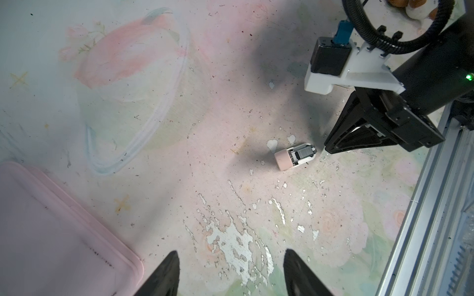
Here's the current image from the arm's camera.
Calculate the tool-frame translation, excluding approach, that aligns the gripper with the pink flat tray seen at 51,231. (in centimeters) 19.8 cm to the left and 5.9 cm down
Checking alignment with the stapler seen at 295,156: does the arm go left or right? right
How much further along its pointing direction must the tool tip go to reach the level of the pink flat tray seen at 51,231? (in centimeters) ~7.4 cm
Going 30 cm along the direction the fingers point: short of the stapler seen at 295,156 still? no
